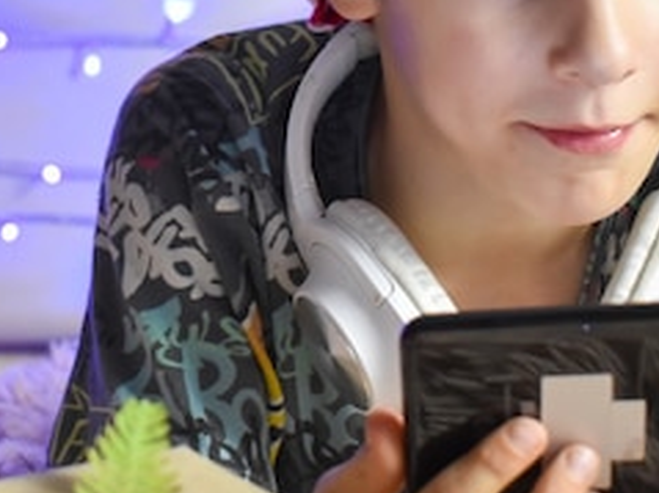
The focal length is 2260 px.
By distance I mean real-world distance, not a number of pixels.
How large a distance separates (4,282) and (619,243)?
0.87m

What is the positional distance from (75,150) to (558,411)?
3.71ft

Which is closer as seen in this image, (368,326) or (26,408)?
(368,326)

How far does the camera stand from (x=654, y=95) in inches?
41.7

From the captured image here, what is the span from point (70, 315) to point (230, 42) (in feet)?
2.25

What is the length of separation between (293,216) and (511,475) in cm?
34

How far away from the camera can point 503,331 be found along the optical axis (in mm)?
859

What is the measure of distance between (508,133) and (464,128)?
3 centimetres

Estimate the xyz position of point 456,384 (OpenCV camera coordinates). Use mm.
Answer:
(48, 53, 869)

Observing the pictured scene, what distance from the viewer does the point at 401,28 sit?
1.12 meters

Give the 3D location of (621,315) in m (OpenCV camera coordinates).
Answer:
(0.11, 0.03, 0.87)

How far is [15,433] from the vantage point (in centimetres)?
163

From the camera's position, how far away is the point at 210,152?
1.24 meters

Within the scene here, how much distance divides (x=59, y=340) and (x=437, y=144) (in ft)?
2.75

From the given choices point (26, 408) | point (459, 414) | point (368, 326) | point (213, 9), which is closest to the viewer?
point (459, 414)

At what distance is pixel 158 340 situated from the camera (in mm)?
1180

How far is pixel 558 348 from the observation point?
866mm

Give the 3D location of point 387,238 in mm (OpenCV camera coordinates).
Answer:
(28, -4, 1109)

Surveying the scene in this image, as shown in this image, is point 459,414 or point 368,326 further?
point 368,326

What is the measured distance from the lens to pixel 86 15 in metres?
1.96

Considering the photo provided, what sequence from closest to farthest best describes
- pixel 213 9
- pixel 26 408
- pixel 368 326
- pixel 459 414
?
pixel 459 414 → pixel 368 326 → pixel 26 408 → pixel 213 9

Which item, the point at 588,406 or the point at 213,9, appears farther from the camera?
the point at 213,9

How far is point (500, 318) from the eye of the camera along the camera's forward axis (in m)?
0.86
